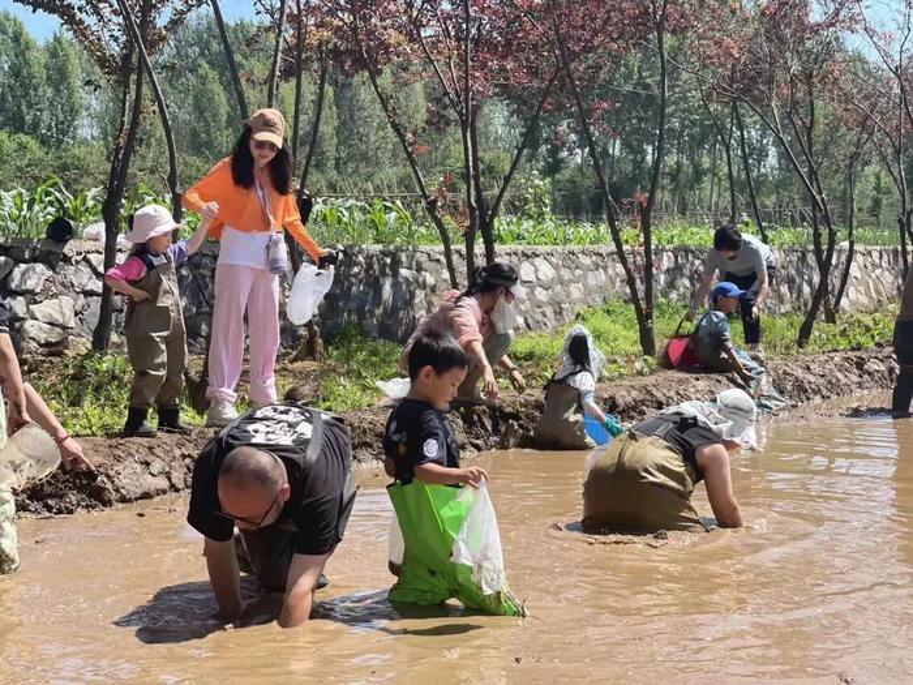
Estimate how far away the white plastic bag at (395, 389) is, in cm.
607.4
